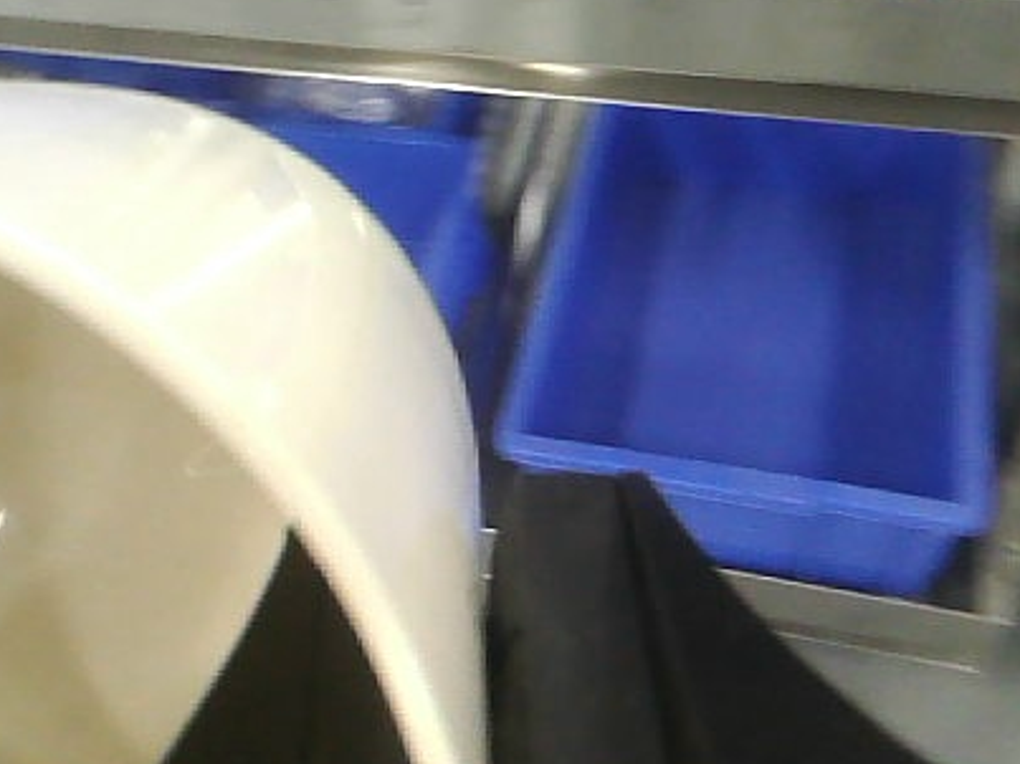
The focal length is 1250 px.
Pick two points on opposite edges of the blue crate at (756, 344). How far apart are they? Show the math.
True span ~ 36.1 cm
Endpoints: (532, 316), (987, 373)
Span in pixels = sqrt((987 - 532)**2 + (373 - 316)**2) = 459 px
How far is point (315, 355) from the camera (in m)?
0.096
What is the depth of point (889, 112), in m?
0.707
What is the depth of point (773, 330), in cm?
127.0
